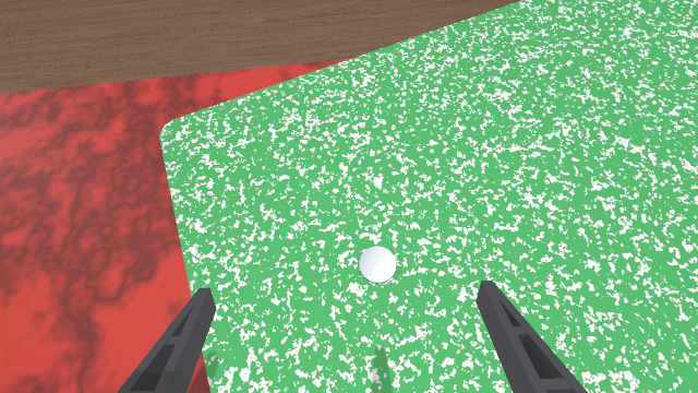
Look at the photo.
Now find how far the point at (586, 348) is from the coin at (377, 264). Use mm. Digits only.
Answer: 120
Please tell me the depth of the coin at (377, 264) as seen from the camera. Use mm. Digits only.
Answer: 210
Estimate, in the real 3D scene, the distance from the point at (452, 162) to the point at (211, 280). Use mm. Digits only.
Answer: 175
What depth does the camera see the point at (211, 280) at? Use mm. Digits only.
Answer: 213
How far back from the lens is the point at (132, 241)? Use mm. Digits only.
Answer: 227
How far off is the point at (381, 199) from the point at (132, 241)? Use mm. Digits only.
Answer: 166
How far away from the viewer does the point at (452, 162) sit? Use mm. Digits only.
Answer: 239
